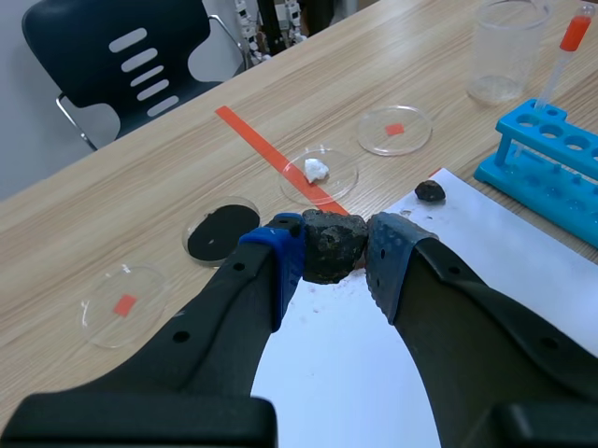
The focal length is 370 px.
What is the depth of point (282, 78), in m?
0.575
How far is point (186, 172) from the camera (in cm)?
47.7
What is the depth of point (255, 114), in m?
0.529
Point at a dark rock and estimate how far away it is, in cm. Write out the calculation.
Pixel: (337, 237)
Opposite edges: (335, 214), (335, 283)
Size in the image = 283 − 214 = 69 px
Physical size ≈ 2.8 cm
Depth = focal length × physical size ÷ size in the image = 370 × 2.8 ÷ 69 = 15.0 cm
